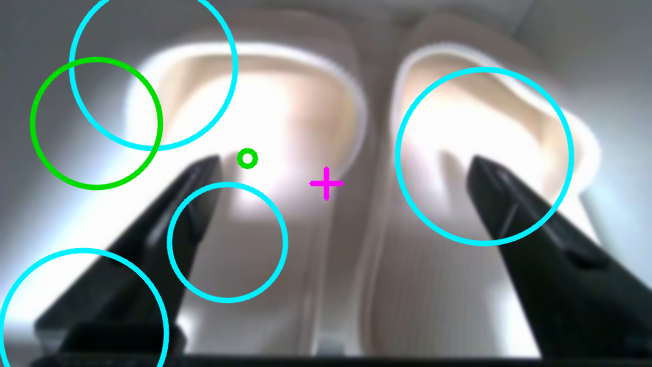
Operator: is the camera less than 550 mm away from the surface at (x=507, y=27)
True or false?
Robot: True.
